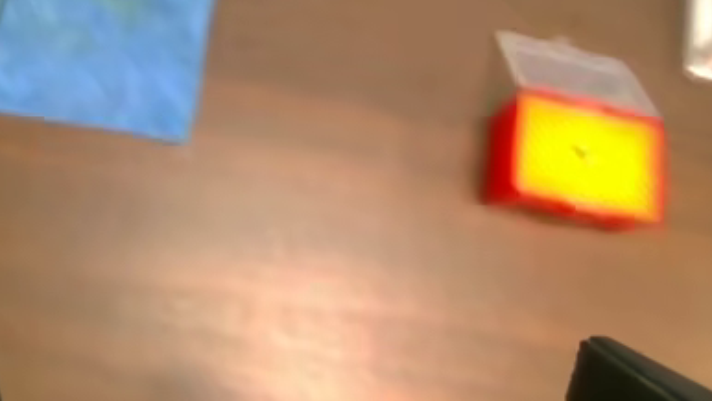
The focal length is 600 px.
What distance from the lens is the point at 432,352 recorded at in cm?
49.2

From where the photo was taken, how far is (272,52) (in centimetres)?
49.2

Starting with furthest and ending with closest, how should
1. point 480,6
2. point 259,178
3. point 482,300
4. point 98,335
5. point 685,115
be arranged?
point 685,115 > point 480,6 > point 482,300 > point 259,178 > point 98,335

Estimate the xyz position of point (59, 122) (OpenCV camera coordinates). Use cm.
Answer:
(-23.0, -5.9, 43.5)

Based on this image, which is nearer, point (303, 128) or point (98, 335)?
point (98, 335)

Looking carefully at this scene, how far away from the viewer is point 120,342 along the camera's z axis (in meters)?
0.427

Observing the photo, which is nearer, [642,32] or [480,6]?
[480,6]

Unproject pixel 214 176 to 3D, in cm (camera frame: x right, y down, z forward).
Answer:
(-11.2, -1.9, 46.4)

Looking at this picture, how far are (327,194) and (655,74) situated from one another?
0.336 meters

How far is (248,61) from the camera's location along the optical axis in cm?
48.5

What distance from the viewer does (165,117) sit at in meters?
0.458

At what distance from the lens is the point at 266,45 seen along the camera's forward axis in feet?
1.612

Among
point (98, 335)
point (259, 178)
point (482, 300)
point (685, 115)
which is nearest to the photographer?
point (98, 335)

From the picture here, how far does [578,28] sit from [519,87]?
9.0 cm

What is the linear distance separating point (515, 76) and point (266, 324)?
0.304m

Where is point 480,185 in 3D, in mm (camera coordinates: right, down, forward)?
(102, -13, 524)

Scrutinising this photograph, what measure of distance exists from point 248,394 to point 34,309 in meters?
0.169

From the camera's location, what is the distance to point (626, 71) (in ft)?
1.910

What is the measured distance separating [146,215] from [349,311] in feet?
0.571

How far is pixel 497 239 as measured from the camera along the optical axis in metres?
0.522

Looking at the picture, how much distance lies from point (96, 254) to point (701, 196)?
1.717ft

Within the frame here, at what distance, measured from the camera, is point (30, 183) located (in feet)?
1.389

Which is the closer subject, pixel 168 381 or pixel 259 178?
pixel 168 381
